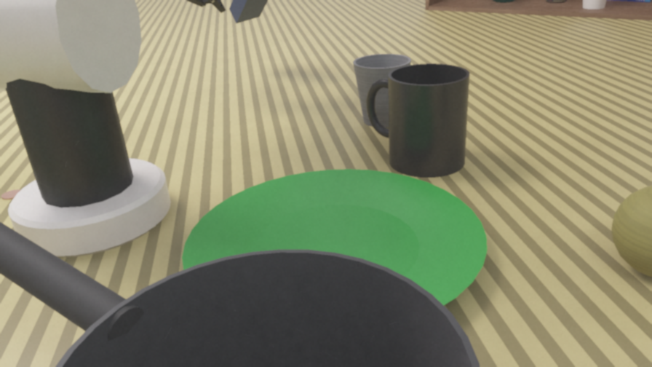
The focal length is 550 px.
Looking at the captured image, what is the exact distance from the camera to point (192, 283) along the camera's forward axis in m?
0.280

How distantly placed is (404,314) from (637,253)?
0.690 feet

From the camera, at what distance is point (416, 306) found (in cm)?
25.6

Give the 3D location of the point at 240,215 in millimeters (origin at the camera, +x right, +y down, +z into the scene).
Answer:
(-77, 29, 496)

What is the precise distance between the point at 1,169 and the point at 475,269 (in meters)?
0.569

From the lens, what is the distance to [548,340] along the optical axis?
34.9 centimetres

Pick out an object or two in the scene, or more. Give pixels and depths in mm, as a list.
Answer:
- mug (424, 118): 538 mm

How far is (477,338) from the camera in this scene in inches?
13.96

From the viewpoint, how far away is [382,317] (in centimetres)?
28.0

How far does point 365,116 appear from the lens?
2.326 feet

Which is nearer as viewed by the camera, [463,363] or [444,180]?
[463,363]

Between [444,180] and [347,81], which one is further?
[347,81]

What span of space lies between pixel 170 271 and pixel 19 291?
0.386 feet

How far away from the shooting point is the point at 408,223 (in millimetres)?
479

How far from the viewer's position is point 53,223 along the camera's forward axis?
45.8 cm

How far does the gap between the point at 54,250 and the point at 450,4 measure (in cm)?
125.7

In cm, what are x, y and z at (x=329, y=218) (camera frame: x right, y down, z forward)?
(0.3, 3.1, 49.7)

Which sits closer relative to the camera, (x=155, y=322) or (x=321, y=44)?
(x=155, y=322)
